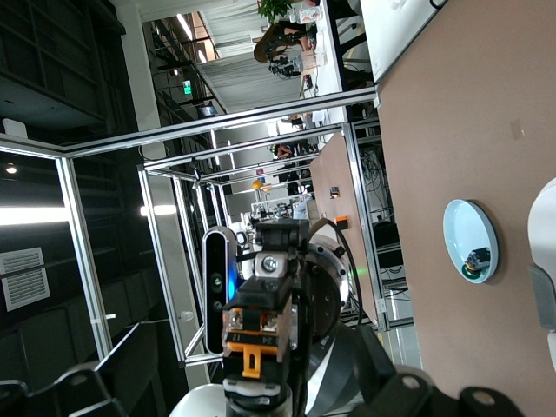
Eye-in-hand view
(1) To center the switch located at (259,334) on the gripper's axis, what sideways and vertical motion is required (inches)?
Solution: 0.1 in left; 1.0 in down
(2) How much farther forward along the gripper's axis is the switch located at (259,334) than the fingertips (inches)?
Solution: 1.8 in
